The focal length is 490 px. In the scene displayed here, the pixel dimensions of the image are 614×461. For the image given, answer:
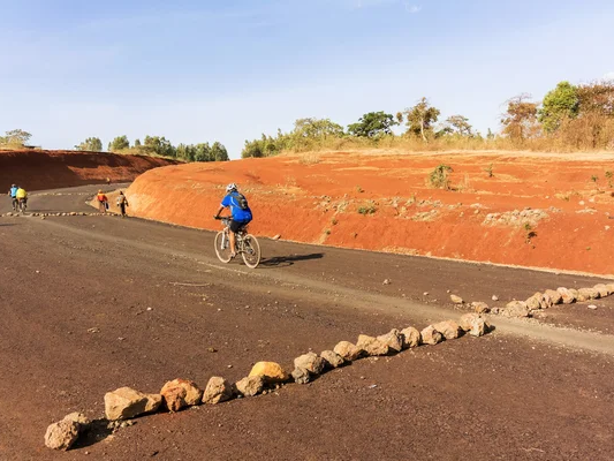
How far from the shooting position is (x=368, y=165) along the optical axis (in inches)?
1491

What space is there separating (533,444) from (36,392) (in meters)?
5.05

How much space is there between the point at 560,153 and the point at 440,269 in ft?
83.0

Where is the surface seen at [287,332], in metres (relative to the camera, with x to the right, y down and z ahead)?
(-0.29, 1.54, 7.41)

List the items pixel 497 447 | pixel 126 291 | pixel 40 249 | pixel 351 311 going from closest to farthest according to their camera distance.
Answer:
pixel 497 447
pixel 351 311
pixel 126 291
pixel 40 249

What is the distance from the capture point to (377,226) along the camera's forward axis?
1798cm

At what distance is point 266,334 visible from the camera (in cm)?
731

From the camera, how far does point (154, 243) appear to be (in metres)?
16.9

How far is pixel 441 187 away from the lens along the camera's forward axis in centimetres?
2549

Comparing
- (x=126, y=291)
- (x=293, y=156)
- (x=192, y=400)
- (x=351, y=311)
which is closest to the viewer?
(x=192, y=400)

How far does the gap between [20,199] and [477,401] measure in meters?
29.7

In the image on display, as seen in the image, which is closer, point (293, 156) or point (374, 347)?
point (374, 347)

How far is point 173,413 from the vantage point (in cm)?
485

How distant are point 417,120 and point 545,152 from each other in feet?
55.2

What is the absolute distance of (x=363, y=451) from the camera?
4136 millimetres

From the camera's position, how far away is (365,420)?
15.3ft

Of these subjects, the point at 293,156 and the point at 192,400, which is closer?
the point at 192,400

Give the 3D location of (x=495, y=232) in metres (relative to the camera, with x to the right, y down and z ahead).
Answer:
(6.01, 0.06, 15.45)

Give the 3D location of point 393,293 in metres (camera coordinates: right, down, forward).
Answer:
(1.74, 1.26, 9.83)

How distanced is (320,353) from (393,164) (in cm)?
3176

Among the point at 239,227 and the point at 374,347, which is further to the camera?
the point at 239,227

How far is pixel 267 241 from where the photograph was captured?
1785 centimetres

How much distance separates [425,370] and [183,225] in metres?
20.4
